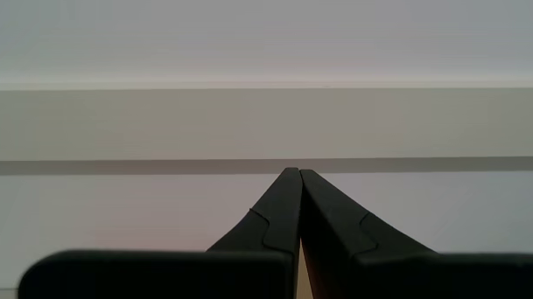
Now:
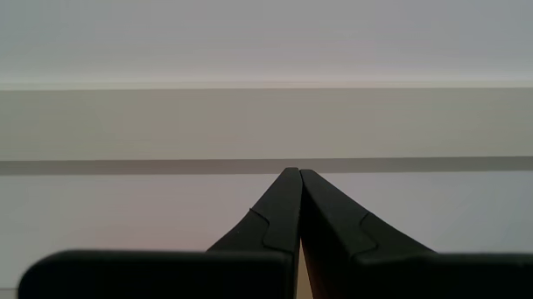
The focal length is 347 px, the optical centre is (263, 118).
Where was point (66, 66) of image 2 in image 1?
[190, 54]
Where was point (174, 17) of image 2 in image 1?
out of view
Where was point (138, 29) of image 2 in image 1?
[253, 14]
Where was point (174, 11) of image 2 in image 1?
out of view
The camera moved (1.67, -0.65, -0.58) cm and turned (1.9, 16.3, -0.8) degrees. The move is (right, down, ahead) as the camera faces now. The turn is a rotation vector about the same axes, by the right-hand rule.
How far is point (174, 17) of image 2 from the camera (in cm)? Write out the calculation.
In image 1: out of view, so can't triangulate
Depth by eye ≈ 34.3 cm
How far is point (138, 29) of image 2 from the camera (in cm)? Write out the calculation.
In image 1: (253, 14)
Lens distortion: small
Without the rotation = (253, 14) rotated by (-1.9, -16.3, 0.8) degrees = (153, 21)
Shift in x = 153 - 138 = 15 px
Pixels from centre = 153 - 263 = -110 px
Depth = (focal length * move right - pixels from centre * move ahead) / shift = (347 * 1.67 - (-110) * (-0.58)) / 15 = (579.49 - 63.8) / 15 = 515.69 / 15 = 34.4 cm
